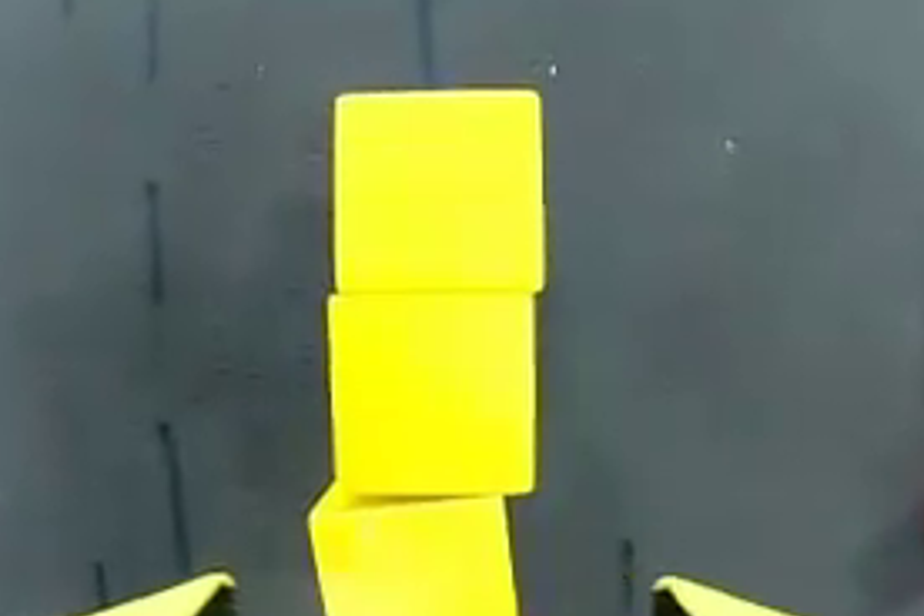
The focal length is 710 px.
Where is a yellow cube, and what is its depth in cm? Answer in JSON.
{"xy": [433, 169], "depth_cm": 10.2}
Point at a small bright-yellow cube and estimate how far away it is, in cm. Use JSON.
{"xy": [426, 369], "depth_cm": 10.2}
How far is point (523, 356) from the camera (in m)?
0.103
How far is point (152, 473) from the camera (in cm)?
19.5
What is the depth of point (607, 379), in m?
0.189
